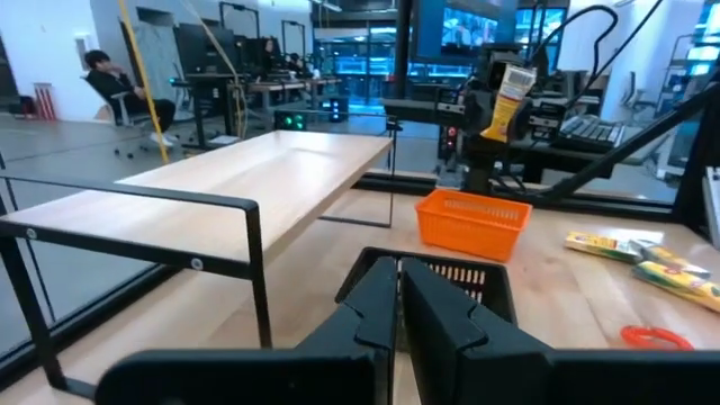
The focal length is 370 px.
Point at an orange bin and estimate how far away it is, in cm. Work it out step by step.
Location: (474, 224)
Edge pixels: (416, 209), (519, 234)
Size in pixels = sqrt((519 - 416)^2 + (234 - 209)^2) = 106 px
True size ≈ 14.6 cm
Distance = focal length * true size / size in pixels = 370 * 14.6 / 106 = 51.0 cm
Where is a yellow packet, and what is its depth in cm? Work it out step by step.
Location: (519, 79)
Edge pixels: (495, 140), (522, 68)
Size in pixels = sqrt((522 - 495)^2 + (140 - 68)^2) = 77 px
True size ≈ 10.3 cm
Distance = focal length * true size / size in pixels = 370 * 10.3 / 77 = 49.5 cm
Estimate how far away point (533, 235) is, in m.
0.600
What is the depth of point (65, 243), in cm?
24.0
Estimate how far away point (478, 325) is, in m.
0.066
